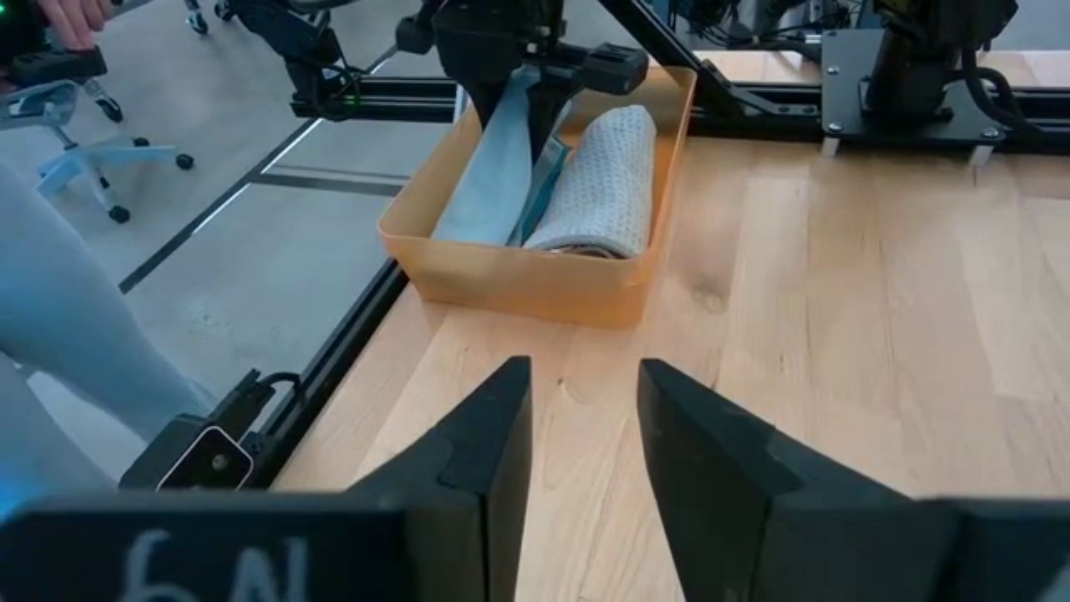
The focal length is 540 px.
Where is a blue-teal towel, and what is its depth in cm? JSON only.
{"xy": [499, 168], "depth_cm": 38.9}
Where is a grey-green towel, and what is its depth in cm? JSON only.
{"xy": [597, 181], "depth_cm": 38.7}
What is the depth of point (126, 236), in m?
1.97
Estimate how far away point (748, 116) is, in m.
0.46
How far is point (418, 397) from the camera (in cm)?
34.2
